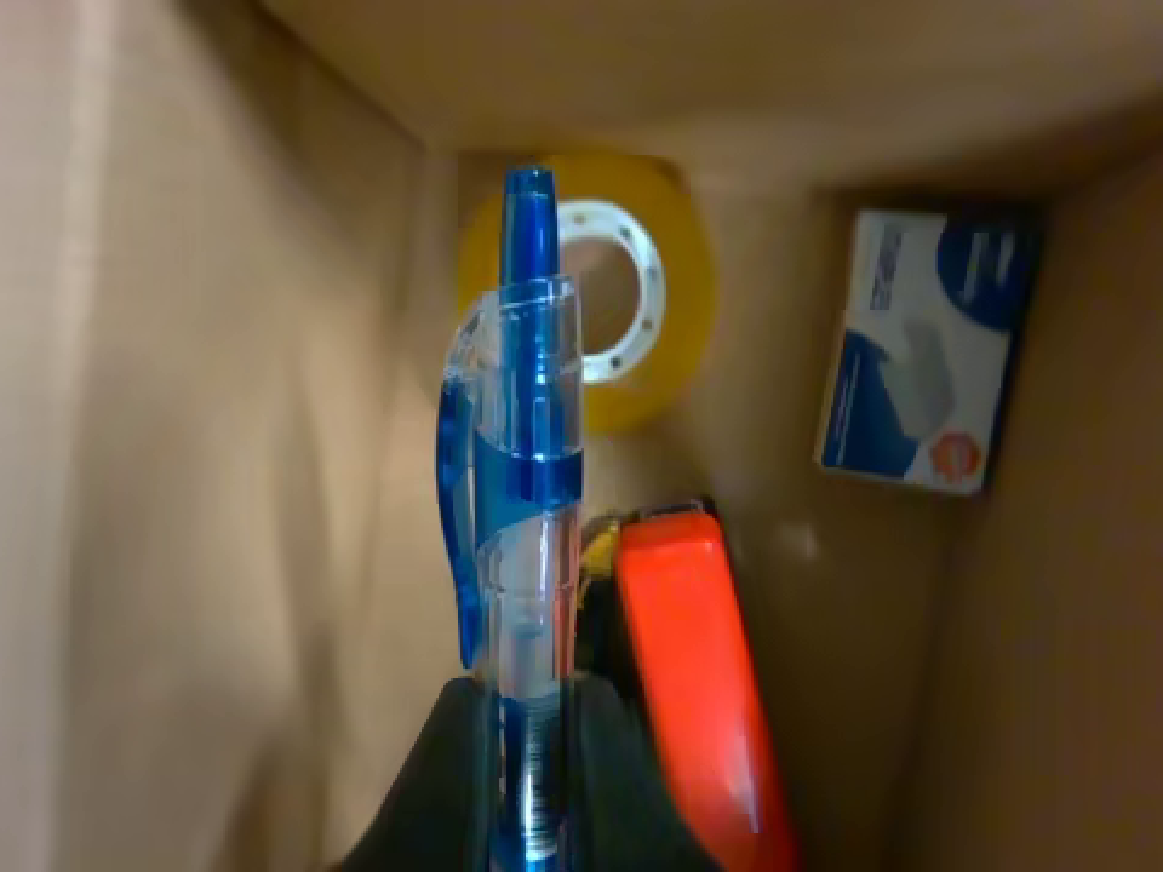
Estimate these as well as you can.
Next, the distance between the blue pen located at (512, 412) and the tape roll located at (623, 204). Roughly is fine. Spell it out.
nine centimetres
Width across the box, please. Roughly is fine. Spell it out.
three centimetres
Find the depth of the blue pen. Roughly is fine. Spell it out.
eight centimetres
Need the box's length. Roughly is fine. Spell it out.
five centimetres
Where along the depth axis is the box, counting from the camera? Roughly is fine. Spell it out.
fifteen centimetres
camera to the tape roll distance pls
Roughly is fine. Spell it out.
sixteen centimetres
